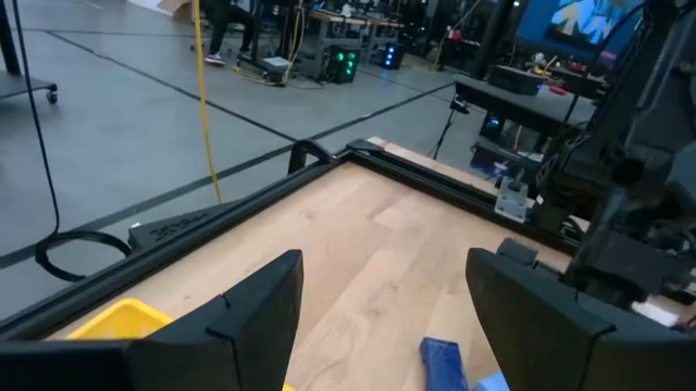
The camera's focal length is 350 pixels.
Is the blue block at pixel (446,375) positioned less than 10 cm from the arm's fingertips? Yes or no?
No

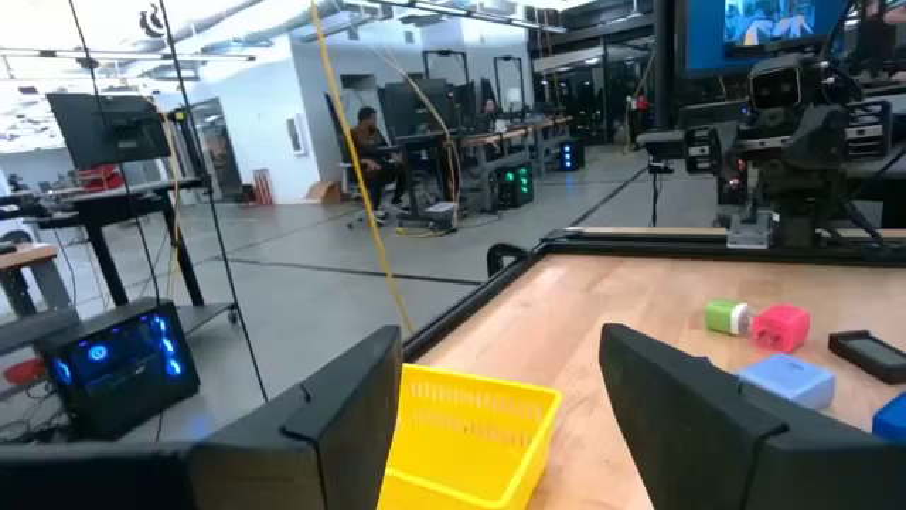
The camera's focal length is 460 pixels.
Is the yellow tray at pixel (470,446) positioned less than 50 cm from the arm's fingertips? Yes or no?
Yes

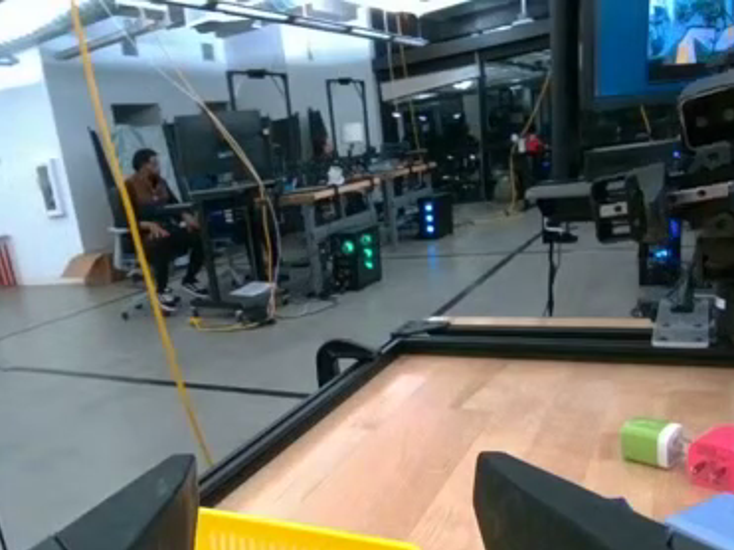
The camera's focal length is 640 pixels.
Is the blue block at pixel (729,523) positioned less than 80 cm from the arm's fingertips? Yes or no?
Yes

